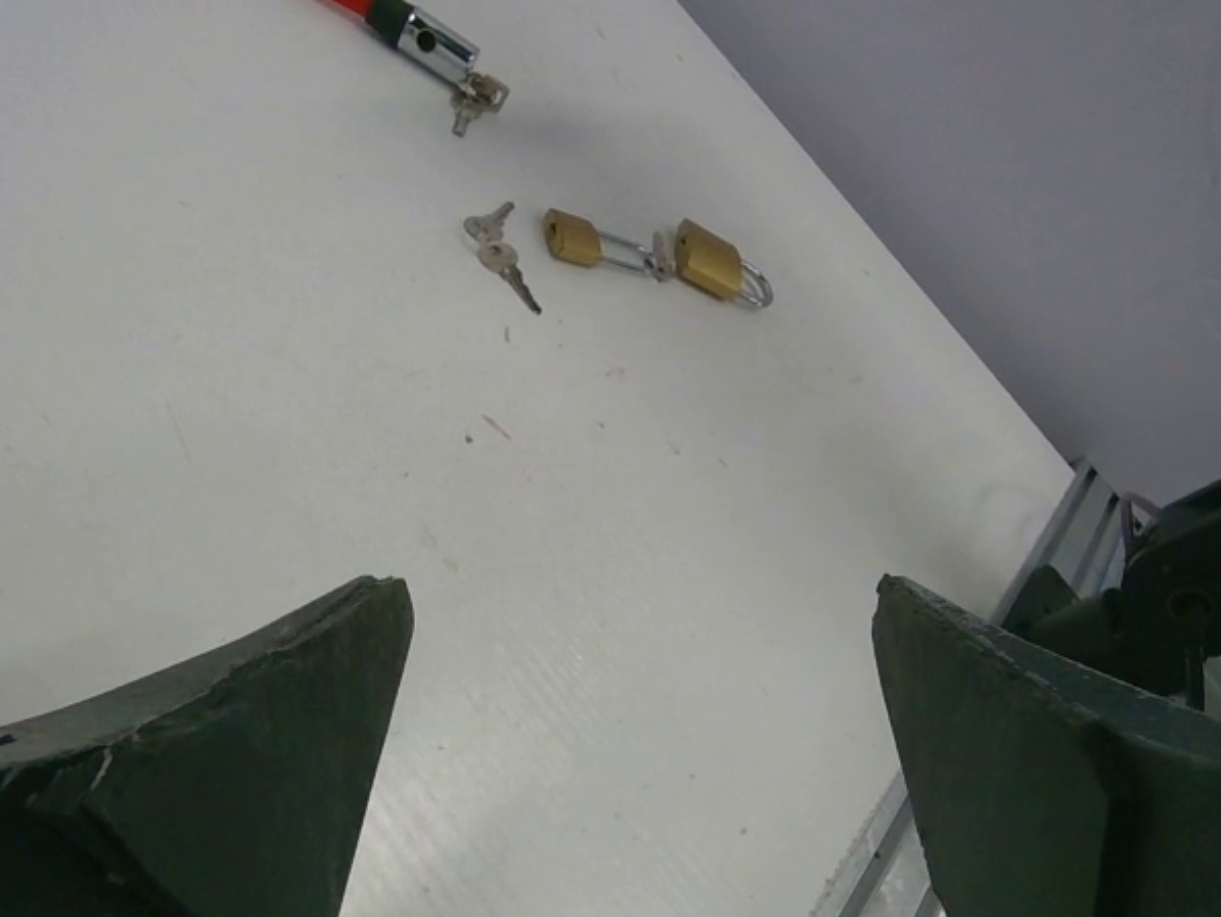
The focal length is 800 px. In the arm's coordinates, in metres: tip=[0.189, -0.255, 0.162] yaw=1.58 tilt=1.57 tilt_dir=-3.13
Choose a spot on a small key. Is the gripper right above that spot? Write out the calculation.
Small key: pixel (497, 256)
Going straight down, the gripper lands at: (384, 806)
Offset right in the picture: about -0.007 m (as if seen from straight overhead; perspective puts the point's pixel right of the landing spot)
Offset up in the picture: about 0.265 m
Picture right, in the arm's axes = (cos(yaw), sin(yaw)) = (cos(1.58), sin(1.58)) = (-0.009, 1.000)
Picture up, in the arm's axes = (-sin(yaw), cos(yaw)) = (-1.000, -0.009)
Move = offset right * picture right + offset up * picture up = -0.007 * (-0.009, 1.000) + 0.265 * (-1.000, -0.009) = (-0.265, -0.009) m
Goal = tip + move = (0.189, -0.255) + (-0.265, -0.009) = (-0.076, -0.264) m
Length of the move = sqrt((-0.265)^2 + (-0.009)^2) = 0.265 m
Lined up (within 0.02 m)? 0.265 >= 0.02, so no
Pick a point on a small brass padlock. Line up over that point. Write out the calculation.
Small brass padlock: pixel (709, 264)
Going straight down, the gripper lands at: (384, 806)
Offset right in the picture: about 0.116 m
Offset up in the picture: about 0.334 m
Picture right, in the arm's axes = (cos(yaw), sin(yaw)) = (cos(1.58), sin(1.58)) = (-0.009, 1.000)
Picture up, in the arm's axes = (-sin(yaw), cos(yaw)) = (-1.000, -0.009)
Move = offset right * picture right + offset up * picture up = 0.116 * (-0.009, 1.000) + 0.334 * (-1.000, -0.009) = (-0.335, 0.113) m
Goal = tip + move = (0.189, -0.255) + (-0.335, 0.113) = (-0.146, -0.142) m
Length of the move = sqrt((-0.335)^2 + 0.113^2) = 0.354 m
Lined up before moving (within 0.02 m)? 0.354 >= 0.02, so no
